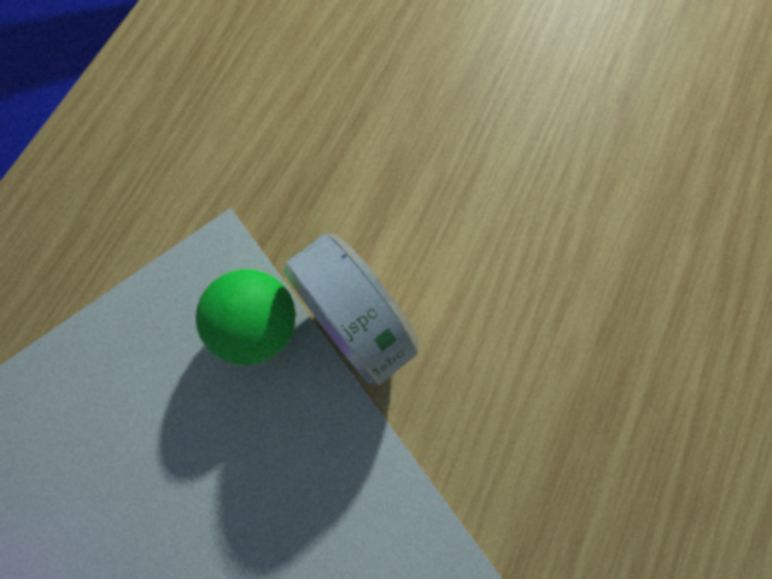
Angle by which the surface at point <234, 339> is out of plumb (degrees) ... 52
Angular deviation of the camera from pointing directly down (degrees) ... 15
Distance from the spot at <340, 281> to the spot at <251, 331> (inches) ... 2.5
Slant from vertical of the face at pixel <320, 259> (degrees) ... 61
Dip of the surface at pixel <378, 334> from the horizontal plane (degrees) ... 38
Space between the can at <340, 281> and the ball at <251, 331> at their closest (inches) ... 0.2
